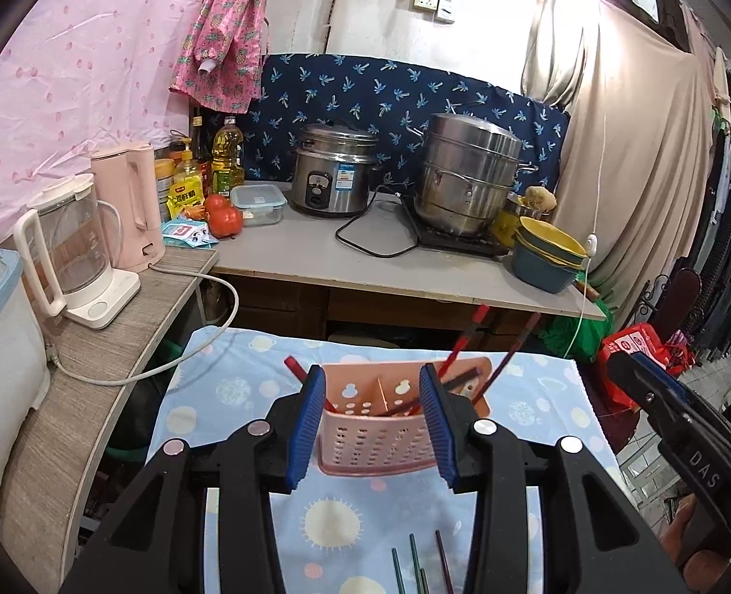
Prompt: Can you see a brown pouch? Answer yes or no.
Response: No

Prompt: Where in the image do you see any cloth, and how far from the camera (in meters)?
Response: <225, 390>, 0.382 meters

Prompt: The spot at <602, 238> — depth?
Response: Roughly 0.946 meters

Prompt: Point to the pink basket.
Response: <378, 443>

